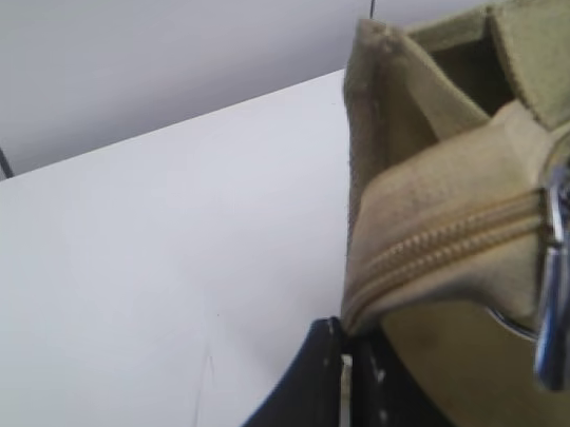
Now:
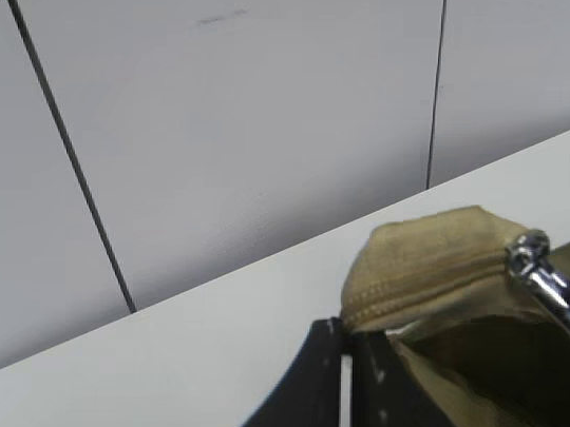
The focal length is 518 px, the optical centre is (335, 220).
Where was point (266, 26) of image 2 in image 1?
out of view
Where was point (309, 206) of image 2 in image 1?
[235, 65]
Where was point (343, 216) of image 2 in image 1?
[275, 86]
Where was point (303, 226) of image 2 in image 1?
[228, 91]
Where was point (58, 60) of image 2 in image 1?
out of view
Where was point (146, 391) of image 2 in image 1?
[28, 259]
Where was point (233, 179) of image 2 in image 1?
[137, 11]
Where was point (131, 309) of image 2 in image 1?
[6, 172]
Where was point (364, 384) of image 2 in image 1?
on the gripper
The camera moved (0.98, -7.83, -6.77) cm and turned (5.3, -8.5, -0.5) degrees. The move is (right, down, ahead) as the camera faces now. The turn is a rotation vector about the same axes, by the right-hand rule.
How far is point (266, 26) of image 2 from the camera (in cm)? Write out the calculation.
Same point in image 1: out of view, so can't triangulate
Estimated depth ≈ 41.3 cm
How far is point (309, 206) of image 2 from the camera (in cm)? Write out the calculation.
Same point in image 1: (235, 65)
Lens distortion: small
Corrected for the turn = (235, 65) rotated by (-5.3, 8.5, 0.5) degrees = (316, 118)
Parallax in y = 118 - 206 = -88 px
Pixels from centre = 118 - 220 = -102 px
Depth = (focal length * move down - pixels from centre * move ahead) / parallax = (518 * (-7.83) - (-102) * (-6.77)) / (-88) = (-4055.94 - 690.54) / (-88) = -4746.48 / (-88) = 53.9 cm
